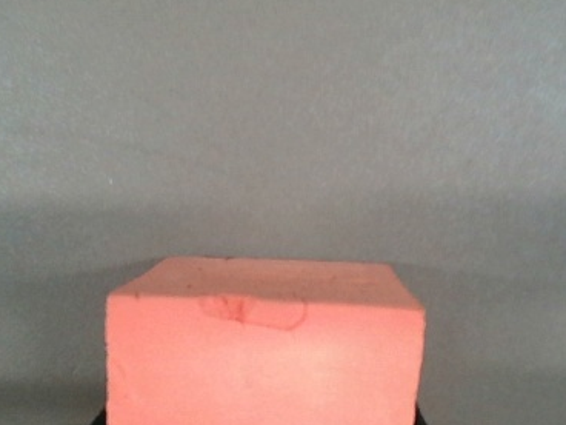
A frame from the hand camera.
Which is nearest the camera out of pixel <316, 345> and pixel <360, 31>?
Answer:
pixel <316, 345>
Along the viewing direction, how far away is the orange block at <263, 356>? A rough figure will do.
Answer:
~12 cm
What distance separates pixel <25, 331> from the orange block at <263, 356>? A rough figure will do.
Answer:
~8 cm
Pixel <245, 264>: more than 10 cm from the lens or not? (Y/N)
Answer:
Y
Next: pixel <308, 396> or pixel <25, 331>, which is closer to the camera?
Answer:
pixel <308, 396>
camera to pixel <269, 11> distance pls
A rough figure will do.
Answer:
~16 cm
Could you work out the distance between pixel <422, 73> and pixel <245, 264>? A rough figure will do.
Answer:
~7 cm
Camera-to-pixel <422, 73> range? A rough figure will do.
Answer:
~16 cm
